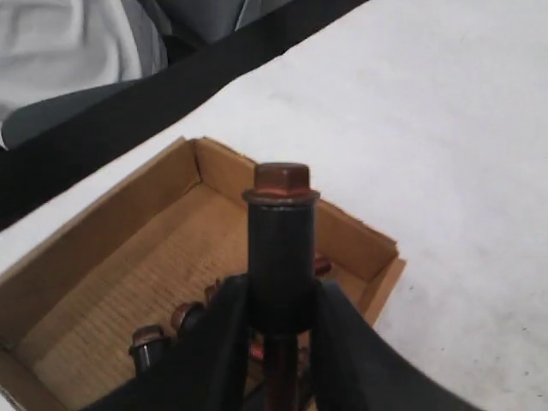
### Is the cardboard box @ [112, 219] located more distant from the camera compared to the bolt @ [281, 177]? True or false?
true

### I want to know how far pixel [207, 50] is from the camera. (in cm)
41 centimetres

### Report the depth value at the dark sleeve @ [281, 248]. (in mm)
103 millimetres

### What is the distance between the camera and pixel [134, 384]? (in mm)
67 millimetres

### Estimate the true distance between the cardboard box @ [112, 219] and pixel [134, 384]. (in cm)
19 centimetres

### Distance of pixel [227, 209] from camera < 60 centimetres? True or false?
true

